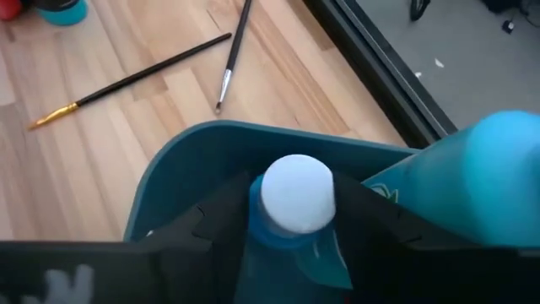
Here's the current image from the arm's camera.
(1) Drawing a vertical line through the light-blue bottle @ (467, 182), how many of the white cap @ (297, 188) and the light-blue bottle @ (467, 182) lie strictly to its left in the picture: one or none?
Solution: one
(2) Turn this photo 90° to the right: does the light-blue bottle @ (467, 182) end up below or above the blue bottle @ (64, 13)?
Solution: below
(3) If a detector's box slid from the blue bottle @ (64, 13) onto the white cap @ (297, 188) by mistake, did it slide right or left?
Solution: right
